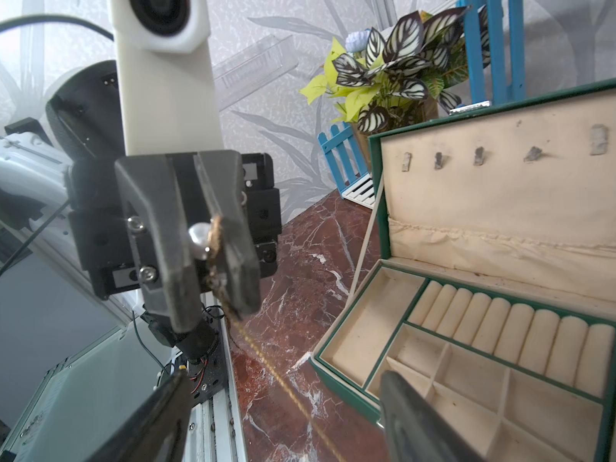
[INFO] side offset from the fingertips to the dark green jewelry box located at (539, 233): right by 0.25 metres
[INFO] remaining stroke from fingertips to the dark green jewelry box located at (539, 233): 0.16 metres
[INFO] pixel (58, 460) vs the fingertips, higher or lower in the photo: lower
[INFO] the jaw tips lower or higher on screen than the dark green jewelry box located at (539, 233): lower
